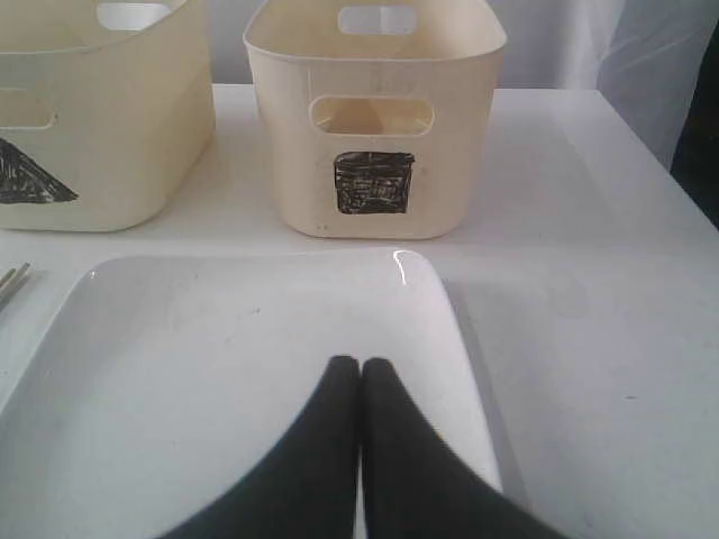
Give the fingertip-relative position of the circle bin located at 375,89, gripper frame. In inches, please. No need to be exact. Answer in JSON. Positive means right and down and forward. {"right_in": 1, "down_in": -2, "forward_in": 10}
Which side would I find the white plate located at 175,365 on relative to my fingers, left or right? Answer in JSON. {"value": "left"}
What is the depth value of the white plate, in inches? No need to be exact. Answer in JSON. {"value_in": 13}
